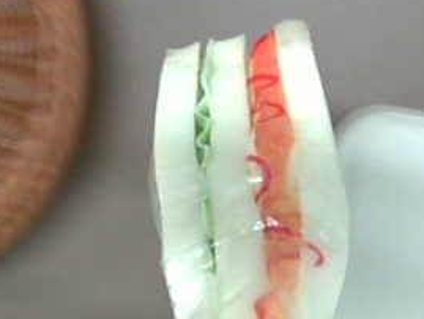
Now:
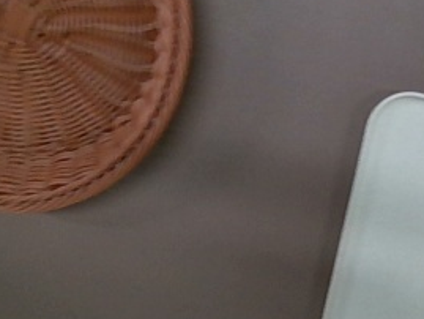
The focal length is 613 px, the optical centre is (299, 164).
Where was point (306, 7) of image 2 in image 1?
[244, 7]
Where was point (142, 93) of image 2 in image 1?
[37, 131]
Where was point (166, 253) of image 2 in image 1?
out of view
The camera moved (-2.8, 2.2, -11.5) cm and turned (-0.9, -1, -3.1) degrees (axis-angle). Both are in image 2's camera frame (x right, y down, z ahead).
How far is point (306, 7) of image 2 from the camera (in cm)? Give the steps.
In image 1: (244, 7)
Lens distortion: small
Without the rotation = (244, 7) rotated by (0.9, 1, 3.1) degrees = (263, -6)
Shift in x = 263 − 306 = -43 px
Pixels from centre = 263 − 299 = -36 px
Depth = (focal length × move right − pixels from centre × move ahead) ÷ shift = (613 × (-2.8) − (-36) × (-11.5)) ÷ (-43) = (-1716.4 − 414) ÷ (-43) = -2130.4 ÷ (-43) = 49.5 cm
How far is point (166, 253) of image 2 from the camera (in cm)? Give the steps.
In image 1: out of view, so can't triangulate
Estimated depth ≈ 54.0 cm
